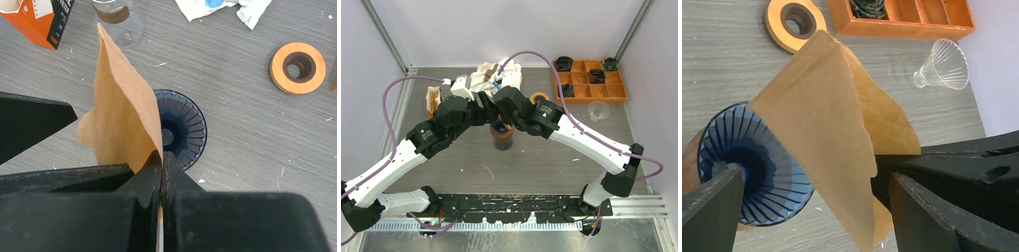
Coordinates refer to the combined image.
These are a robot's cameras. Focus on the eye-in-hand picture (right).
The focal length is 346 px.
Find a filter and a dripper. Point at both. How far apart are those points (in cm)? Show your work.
Filter: at (824, 118), depth: about 14.4 cm
Dripper: at (760, 174), depth: about 31.2 cm
Difference across the image: about 6.8 cm
Depth difference = 31.2 - 14.4 = 16.8 cm
Total distance = sqrt(difference across the image^2 + depth difference^2) = sqrt(6.8^2 + 16.8^2) = 18.1 cm
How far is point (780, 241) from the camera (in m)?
0.45
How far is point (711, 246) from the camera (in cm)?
10.8
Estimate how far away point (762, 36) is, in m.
0.51
